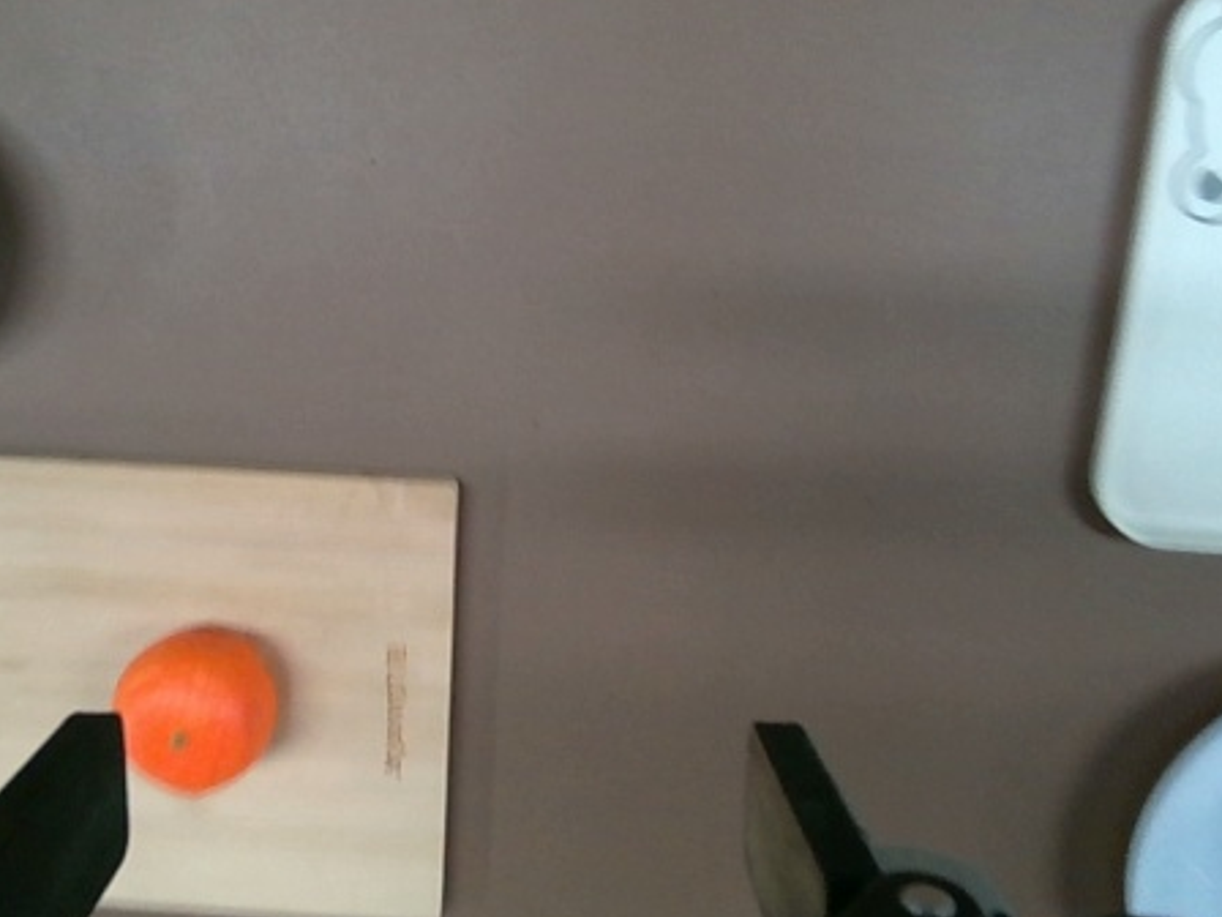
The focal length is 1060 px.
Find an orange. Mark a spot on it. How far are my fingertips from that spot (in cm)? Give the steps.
Where the fingertips would meet: at (438, 780), depth ≈ 16.4 cm
Orange: at (200, 708), depth ≈ 47.4 cm
Forward = object depth − fingertip depth = 47.4 − 16.4 = 31.0 cm
Right of the fingertips ≈ -12.7 cm
Down from the fingertips ≈ 8.5 cm
Distance = √(forward² + right² + down²) = √(31.0² + (-12.7)² + 8.5²) = 34.6 cm
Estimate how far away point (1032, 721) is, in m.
0.531
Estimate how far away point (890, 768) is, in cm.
53.7
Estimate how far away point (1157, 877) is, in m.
0.527
